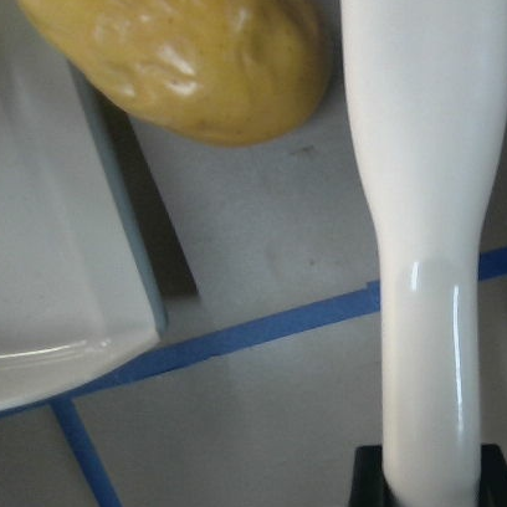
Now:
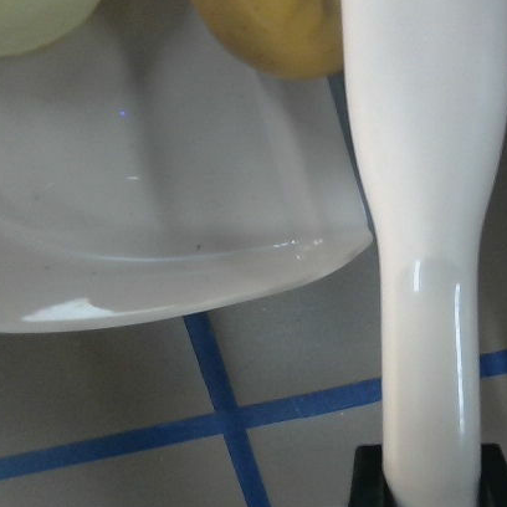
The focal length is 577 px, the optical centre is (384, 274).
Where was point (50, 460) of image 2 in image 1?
out of view
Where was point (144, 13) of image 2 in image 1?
out of view
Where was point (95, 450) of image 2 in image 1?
out of view
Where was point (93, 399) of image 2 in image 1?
out of view
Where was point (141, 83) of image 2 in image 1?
out of view
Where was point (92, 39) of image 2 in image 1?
out of view
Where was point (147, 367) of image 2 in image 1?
out of view
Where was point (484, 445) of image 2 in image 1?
on the gripper
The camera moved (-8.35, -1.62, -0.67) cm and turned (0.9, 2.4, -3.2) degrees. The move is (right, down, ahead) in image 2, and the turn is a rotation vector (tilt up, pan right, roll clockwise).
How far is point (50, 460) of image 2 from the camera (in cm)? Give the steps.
Same point in image 1: out of view, so can't triangulate
Estimated depth ≈ 24.0 cm
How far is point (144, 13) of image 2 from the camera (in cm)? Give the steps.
Same point in image 1: out of view, so can't triangulate
Estimated depth ≈ 19.6 cm
